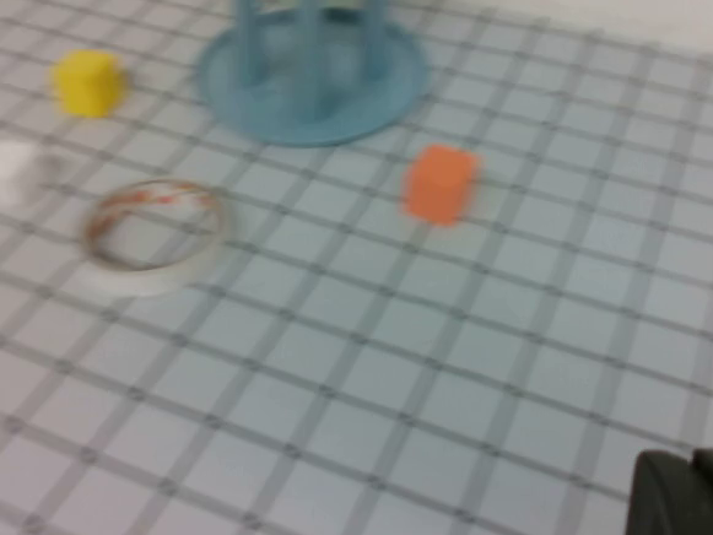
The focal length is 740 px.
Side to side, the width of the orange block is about 4.3 cm.
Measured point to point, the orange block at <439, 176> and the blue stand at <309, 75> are 13.7 cm apart.
